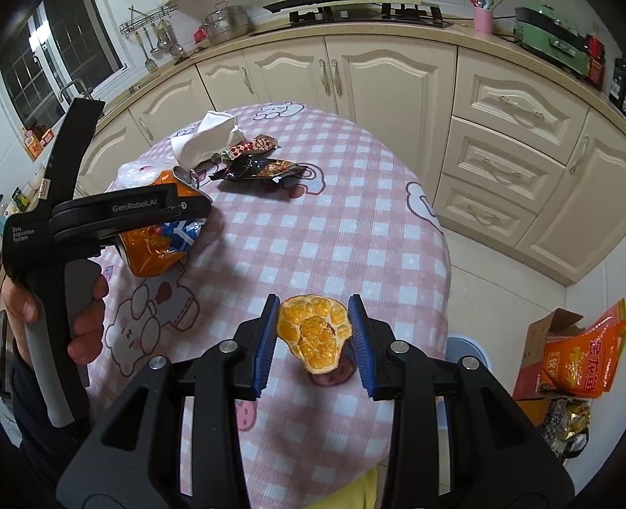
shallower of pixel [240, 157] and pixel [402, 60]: pixel [240, 157]
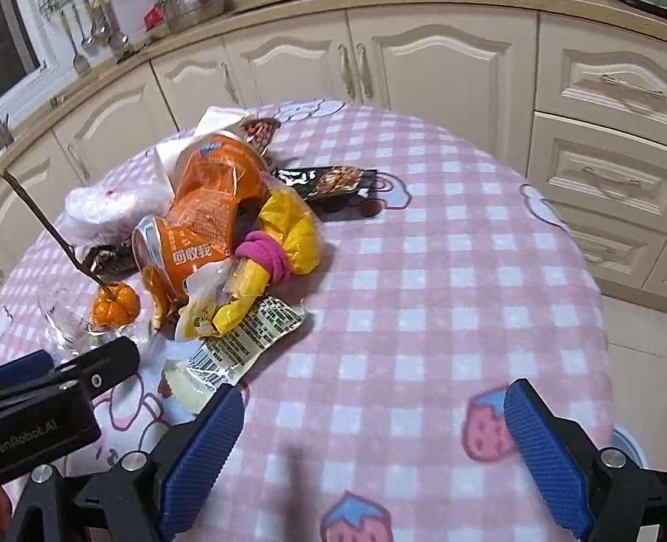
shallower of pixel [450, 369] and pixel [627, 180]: pixel [450, 369]
